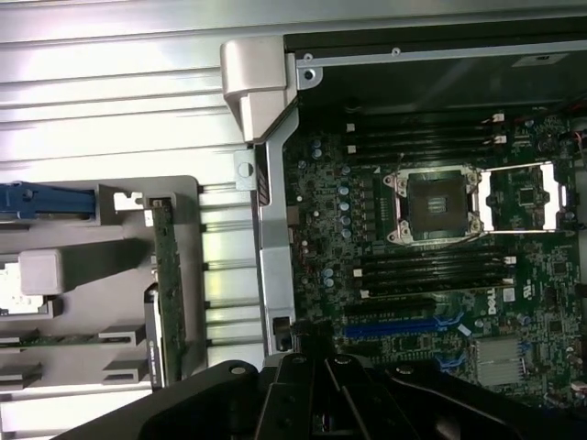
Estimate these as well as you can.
Q1. Which one is more in the foreground, the spot at (x=559, y=309) or the spot at (x=539, y=38)?
A1. the spot at (x=539, y=38)

Q2. Tell me how far into the scene the spot at (x=134, y=333) sits, measured from the camera. Use cm. Round it.
A2. about 34cm

Q3. Compute the depth of the spot at (x=374, y=355) in camera coordinates. Use cm. Round it.
A3. about 35cm

